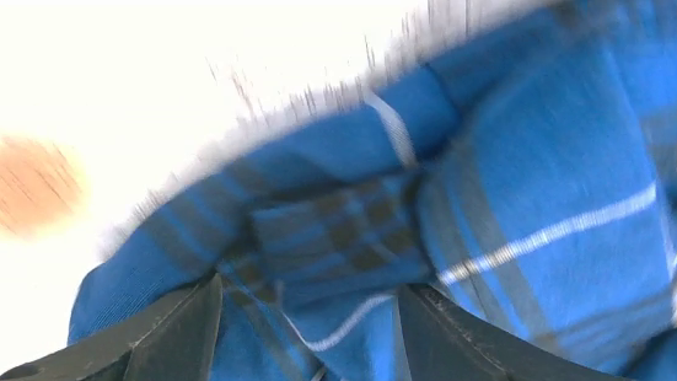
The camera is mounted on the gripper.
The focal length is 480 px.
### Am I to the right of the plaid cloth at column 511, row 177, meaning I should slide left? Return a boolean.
false

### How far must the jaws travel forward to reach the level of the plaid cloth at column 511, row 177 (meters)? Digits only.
0.015

